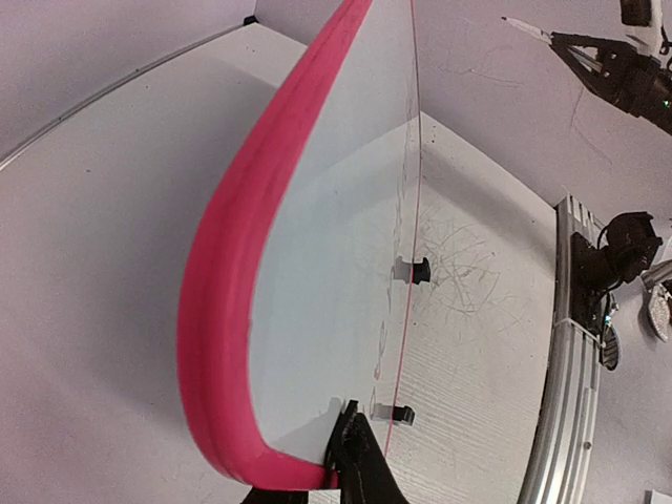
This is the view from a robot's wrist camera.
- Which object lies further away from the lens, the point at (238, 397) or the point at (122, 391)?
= point at (122, 391)
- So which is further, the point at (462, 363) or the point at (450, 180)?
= point at (450, 180)
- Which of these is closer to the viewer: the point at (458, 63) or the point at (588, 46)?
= point at (588, 46)
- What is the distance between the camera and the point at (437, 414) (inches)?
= 12.6
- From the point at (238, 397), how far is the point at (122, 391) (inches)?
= 10.7
